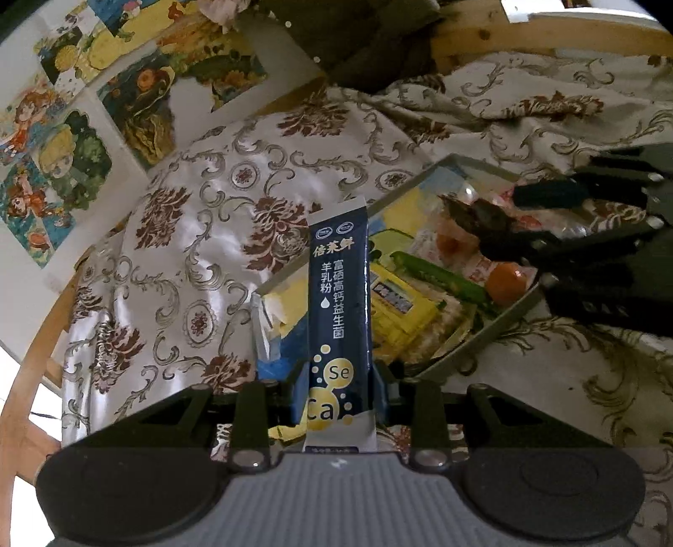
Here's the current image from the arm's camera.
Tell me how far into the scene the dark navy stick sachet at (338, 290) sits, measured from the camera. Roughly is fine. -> 17 centimetres
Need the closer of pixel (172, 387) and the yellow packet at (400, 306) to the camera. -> the yellow packet at (400, 306)
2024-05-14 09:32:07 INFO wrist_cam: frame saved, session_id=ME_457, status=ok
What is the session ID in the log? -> The session ID is ME_457.
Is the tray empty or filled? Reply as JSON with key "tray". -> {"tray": "filled"}
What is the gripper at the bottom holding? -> a navy stick sachet
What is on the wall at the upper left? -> Colourful pictures are stuck on the wall there.
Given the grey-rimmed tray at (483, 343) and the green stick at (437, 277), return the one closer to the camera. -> the grey-rimmed tray
